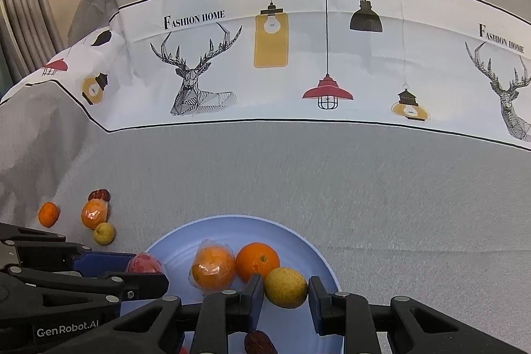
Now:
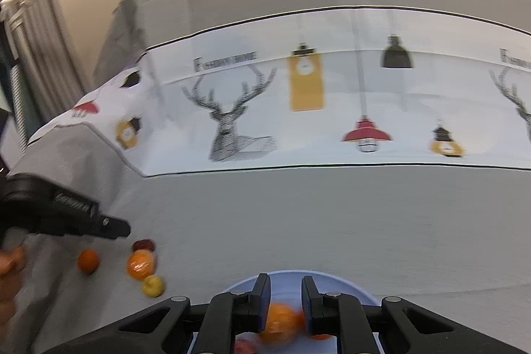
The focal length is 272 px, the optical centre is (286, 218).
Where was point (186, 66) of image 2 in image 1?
[156, 25]
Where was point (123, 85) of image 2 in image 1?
[94, 43]
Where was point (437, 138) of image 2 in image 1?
[401, 101]
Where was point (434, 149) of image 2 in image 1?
[396, 111]
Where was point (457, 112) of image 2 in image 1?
[424, 79]
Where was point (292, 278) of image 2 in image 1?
[235, 224]
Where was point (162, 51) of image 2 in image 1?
[133, 9]
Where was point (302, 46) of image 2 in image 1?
[271, 6]
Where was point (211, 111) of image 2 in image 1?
[177, 67]
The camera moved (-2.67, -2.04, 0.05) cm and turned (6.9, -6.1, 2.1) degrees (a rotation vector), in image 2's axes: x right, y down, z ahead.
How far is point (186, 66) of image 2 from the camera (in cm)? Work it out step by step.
Match in image 1: (156, 25)
Lens distortion: too large to triangulate
Depth ≈ 46.6 cm
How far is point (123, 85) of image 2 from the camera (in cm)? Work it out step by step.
Match in image 1: (94, 43)
Lens distortion: too large to triangulate
Depth ≈ 48.2 cm
